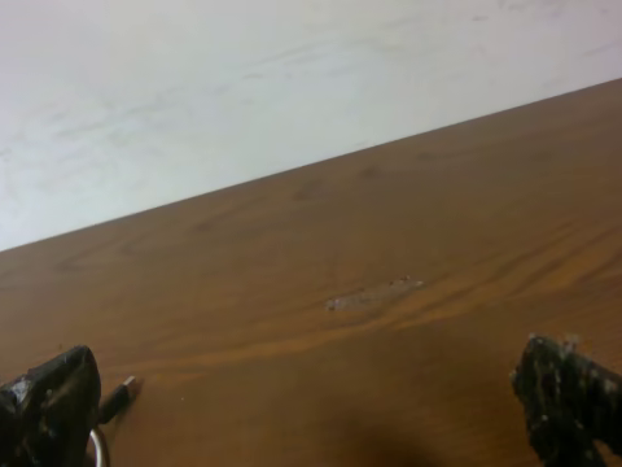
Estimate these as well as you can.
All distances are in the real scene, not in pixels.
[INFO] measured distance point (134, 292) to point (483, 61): 53 centimeters
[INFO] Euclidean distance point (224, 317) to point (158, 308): 8 centimeters
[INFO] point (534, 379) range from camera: 9 centimeters
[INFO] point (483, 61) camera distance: 57 centimeters
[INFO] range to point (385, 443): 25 centimeters
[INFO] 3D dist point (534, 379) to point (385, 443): 19 centimeters
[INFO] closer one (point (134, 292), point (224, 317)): point (224, 317)
